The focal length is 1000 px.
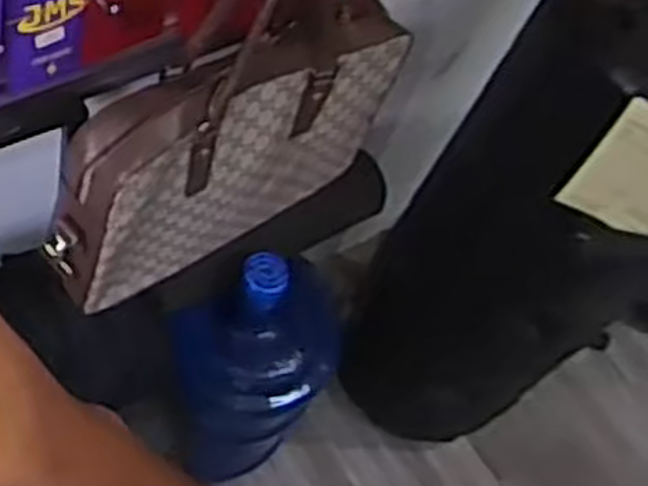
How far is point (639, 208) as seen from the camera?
1.048 m

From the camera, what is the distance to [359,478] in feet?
5.288

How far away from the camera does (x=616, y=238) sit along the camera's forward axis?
1.096m

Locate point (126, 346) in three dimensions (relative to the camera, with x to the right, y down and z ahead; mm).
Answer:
(-212, 112, 1071)

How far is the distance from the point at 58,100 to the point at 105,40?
8.2 cm

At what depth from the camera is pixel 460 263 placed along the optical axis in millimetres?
1296

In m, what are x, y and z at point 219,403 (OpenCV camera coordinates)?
(-0.138, 0.202, 1.300)

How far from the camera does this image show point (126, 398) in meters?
1.087

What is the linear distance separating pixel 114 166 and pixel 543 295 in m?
0.632

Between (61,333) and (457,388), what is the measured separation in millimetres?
617

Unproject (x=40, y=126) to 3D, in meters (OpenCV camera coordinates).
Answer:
(-0.252, -0.102, 0.864)

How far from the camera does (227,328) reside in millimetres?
1290

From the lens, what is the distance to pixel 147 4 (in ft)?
2.616

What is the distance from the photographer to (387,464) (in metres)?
1.627

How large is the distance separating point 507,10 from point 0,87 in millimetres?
658

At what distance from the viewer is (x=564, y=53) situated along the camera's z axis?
998 millimetres
